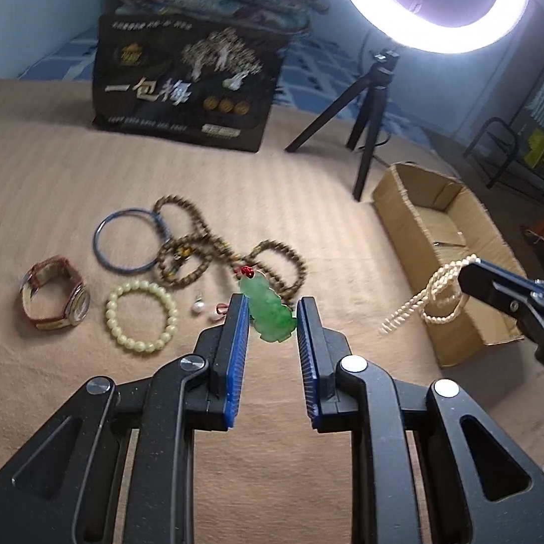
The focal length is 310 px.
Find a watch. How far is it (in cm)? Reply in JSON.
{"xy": [57, 266], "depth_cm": 20.4}
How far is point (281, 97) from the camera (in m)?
0.588
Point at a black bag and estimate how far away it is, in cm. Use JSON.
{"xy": [173, 77], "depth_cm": 33.4}
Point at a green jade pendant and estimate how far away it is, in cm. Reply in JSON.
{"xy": [273, 320], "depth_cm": 11.3}
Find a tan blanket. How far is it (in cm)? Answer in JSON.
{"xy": [15, 183], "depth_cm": 25.0}
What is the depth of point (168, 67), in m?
0.324
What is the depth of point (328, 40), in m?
1.341
